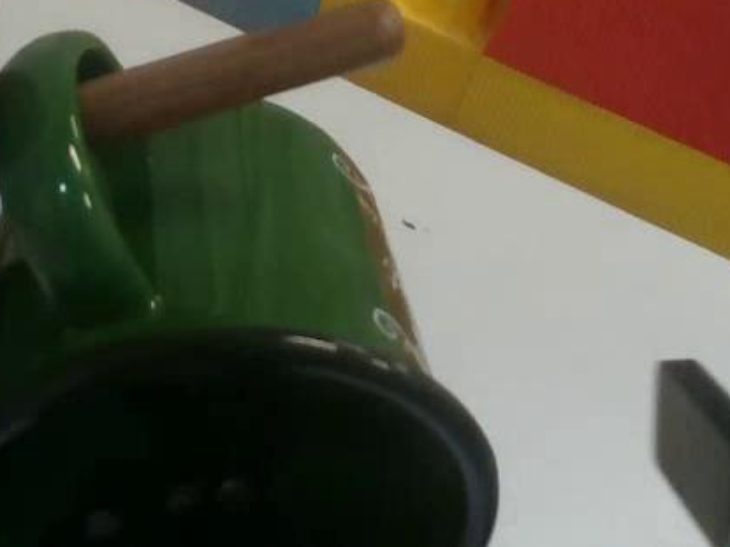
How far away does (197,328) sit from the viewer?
0.144 metres

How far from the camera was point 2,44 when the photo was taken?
58.3cm

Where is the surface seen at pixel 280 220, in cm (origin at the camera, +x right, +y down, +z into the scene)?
(-1.3, -0.8, 16.3)

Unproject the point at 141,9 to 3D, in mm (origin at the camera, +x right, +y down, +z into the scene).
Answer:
(-137, -163, 643)

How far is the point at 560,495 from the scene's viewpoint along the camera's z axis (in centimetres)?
49.1

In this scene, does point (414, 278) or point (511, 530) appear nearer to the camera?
point (511, 530)

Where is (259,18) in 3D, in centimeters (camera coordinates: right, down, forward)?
(-9.5, -23.1, 95.1)

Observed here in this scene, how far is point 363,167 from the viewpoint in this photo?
1.995 feet

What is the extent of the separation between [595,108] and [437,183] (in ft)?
1.139

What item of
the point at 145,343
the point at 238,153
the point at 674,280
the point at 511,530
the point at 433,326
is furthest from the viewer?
the point at 674,280

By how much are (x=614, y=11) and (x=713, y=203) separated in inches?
7.90

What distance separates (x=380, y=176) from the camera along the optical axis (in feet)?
1.995

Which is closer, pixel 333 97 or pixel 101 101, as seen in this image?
pixel 101 101

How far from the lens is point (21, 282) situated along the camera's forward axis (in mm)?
166

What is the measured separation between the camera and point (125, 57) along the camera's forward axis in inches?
24.00

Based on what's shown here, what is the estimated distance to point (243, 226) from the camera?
160 mm

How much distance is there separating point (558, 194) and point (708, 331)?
11.6 cm

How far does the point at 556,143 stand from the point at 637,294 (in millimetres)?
375

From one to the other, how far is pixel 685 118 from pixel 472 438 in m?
0.804

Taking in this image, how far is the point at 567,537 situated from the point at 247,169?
1.144ft

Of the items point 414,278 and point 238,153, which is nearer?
point 238,153

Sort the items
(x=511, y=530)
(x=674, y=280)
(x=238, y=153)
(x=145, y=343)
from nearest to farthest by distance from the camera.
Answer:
(x=145, y=343), (x=238, y=153), (x=511, y=530), (x=674, y=280)

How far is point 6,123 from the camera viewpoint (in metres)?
0.149
